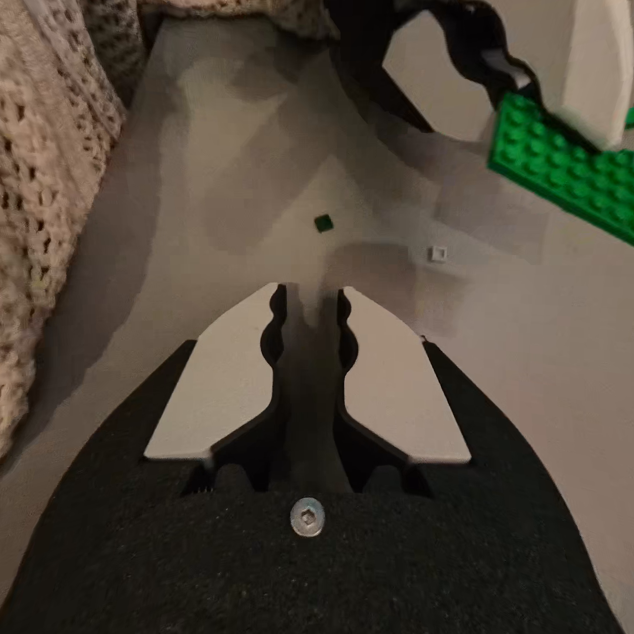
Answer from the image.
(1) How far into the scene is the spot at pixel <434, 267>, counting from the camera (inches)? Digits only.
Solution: 6.4
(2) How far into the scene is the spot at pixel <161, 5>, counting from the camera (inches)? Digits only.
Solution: 7.4
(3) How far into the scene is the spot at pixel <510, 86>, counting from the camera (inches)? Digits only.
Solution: 4.2
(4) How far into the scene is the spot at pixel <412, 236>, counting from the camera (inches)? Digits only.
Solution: 6.6
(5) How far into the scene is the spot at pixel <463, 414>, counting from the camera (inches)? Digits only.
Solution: 2.9
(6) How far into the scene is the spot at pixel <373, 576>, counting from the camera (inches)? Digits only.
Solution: 1.7
